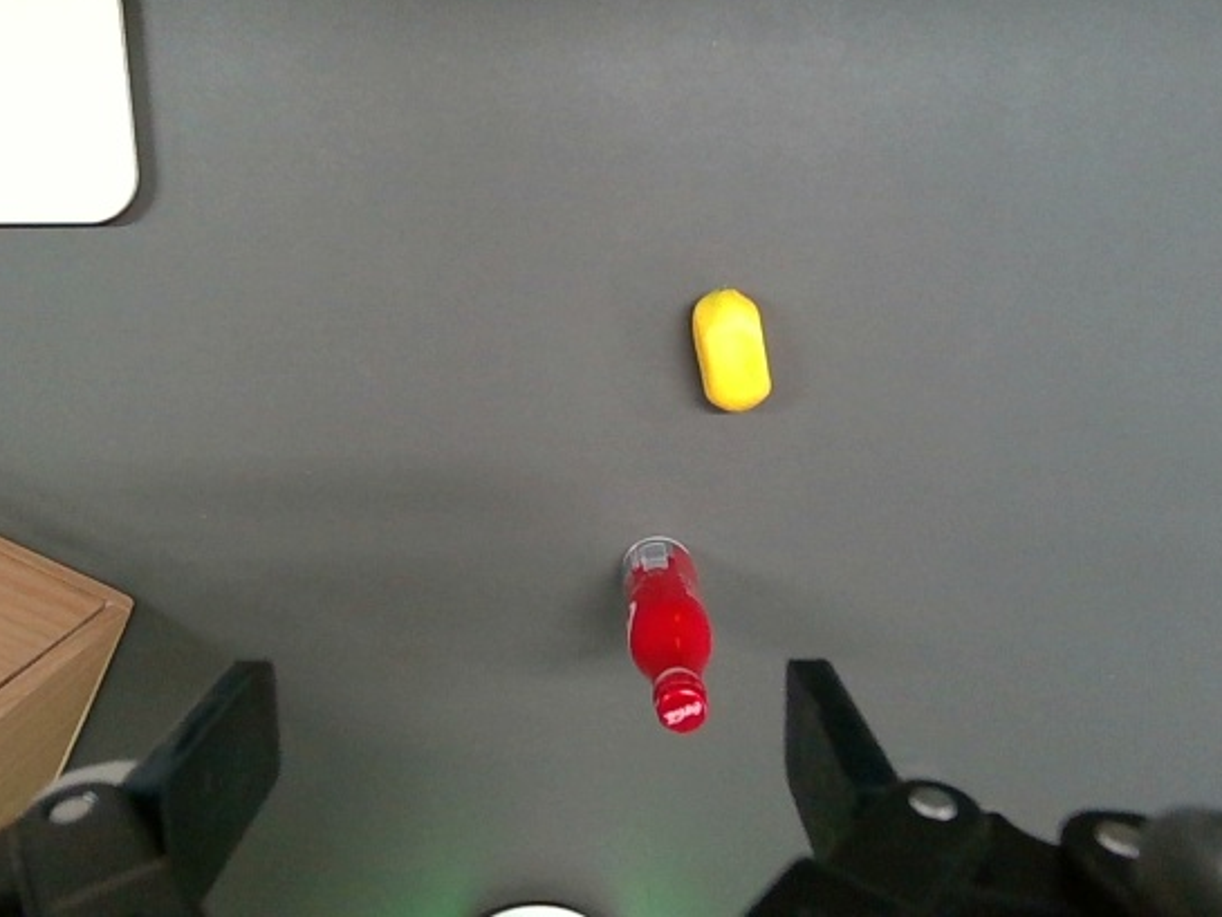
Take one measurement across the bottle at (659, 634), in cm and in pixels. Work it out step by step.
Real size ~ 4.8 cm
Opposite edges: (628, 637), (708, 631)
Size in pixels = sqrt((708 - 628)**2 + (637 - 631)**2) = 80 px
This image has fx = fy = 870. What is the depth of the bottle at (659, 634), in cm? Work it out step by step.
Depth = focal length * real size / size in pixels = 870 * 4.8 / 80 = 52.2 cm
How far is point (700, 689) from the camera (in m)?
0.461
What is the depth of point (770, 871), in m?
0.689
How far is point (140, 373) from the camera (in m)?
0.610
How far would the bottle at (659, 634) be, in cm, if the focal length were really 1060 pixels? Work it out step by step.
Depth = focal length * real size / size in pixels = 1060 * 4.8 / 80 = 63.6 cm
